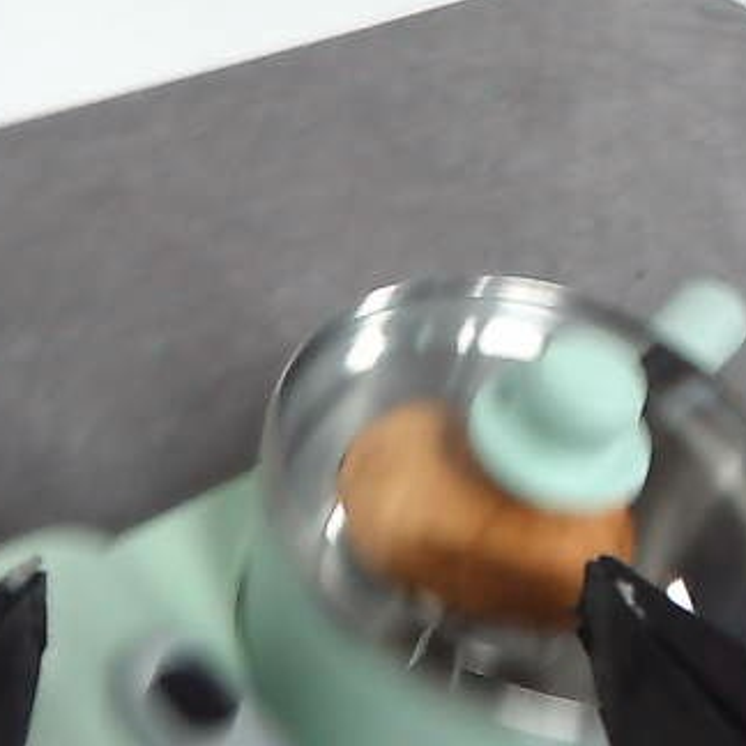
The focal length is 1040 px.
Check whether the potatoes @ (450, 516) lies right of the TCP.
yes

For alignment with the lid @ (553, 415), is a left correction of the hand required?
no

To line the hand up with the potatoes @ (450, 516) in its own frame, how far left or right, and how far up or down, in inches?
Move 1.4 inches to the right and 3.0 inches down.

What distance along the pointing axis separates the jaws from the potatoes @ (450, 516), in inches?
About 5.9 inches, forward only.

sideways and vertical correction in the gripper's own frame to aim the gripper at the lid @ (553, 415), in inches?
The sideways and vertical offset from the gripper's axis to the lid @ (553, 415) is 2.4 inches to the right and 1.6 inches down.

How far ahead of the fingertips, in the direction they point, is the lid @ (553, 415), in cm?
Something like 14.1 centimetres.

